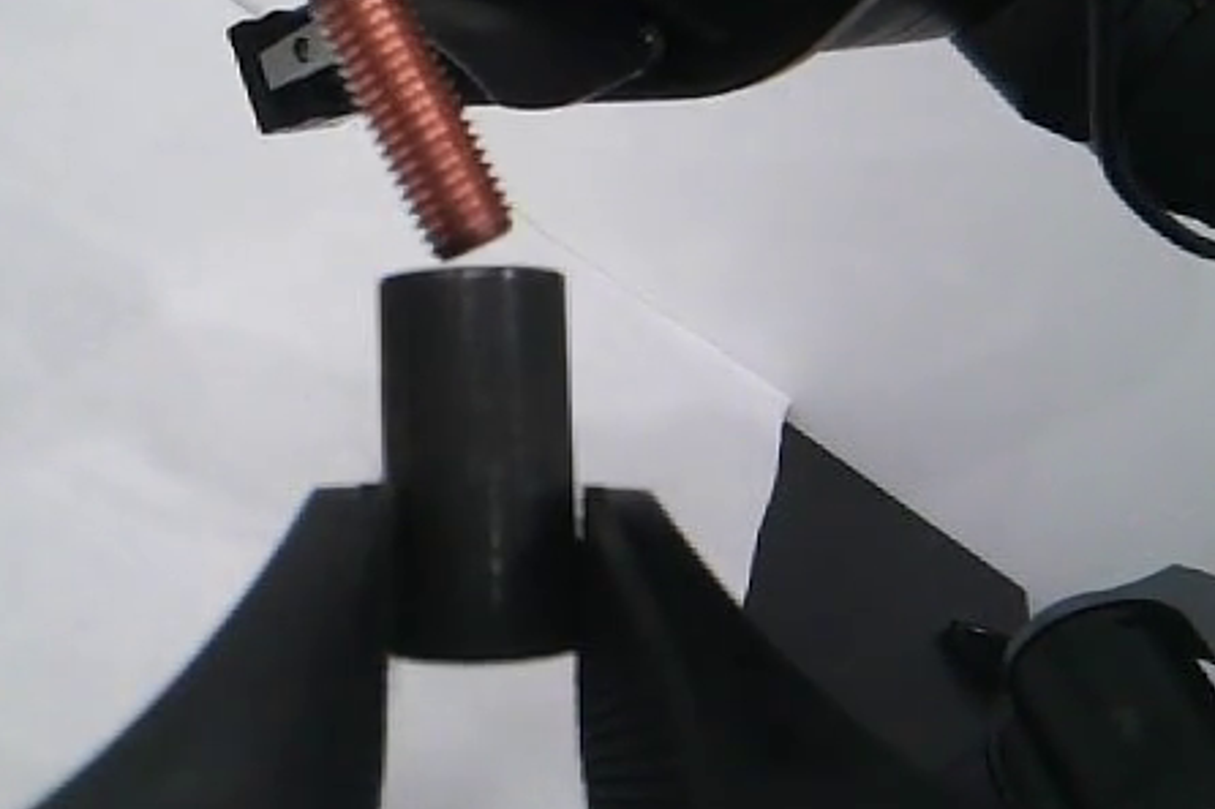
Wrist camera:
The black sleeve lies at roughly 118 millimeters from the camera.
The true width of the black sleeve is 17 millimeters.
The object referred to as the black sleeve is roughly 34 millimeters long.
